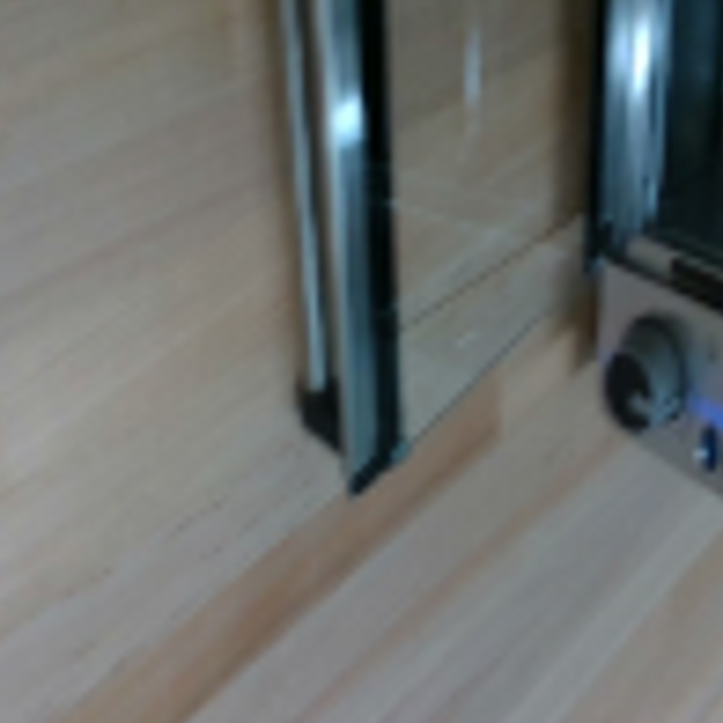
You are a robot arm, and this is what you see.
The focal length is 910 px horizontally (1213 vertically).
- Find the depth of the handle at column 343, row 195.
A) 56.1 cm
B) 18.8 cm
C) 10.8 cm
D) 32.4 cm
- D
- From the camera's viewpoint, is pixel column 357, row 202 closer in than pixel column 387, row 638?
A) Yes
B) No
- A
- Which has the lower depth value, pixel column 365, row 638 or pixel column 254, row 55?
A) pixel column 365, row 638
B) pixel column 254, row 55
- B
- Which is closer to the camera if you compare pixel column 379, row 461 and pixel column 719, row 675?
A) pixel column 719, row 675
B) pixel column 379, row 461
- B
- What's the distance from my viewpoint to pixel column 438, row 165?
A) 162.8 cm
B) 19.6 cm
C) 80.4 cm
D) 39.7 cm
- D
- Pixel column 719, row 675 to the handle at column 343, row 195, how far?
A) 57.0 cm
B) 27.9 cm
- A
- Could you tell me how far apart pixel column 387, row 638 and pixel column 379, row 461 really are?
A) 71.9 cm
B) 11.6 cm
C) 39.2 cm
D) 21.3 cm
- B
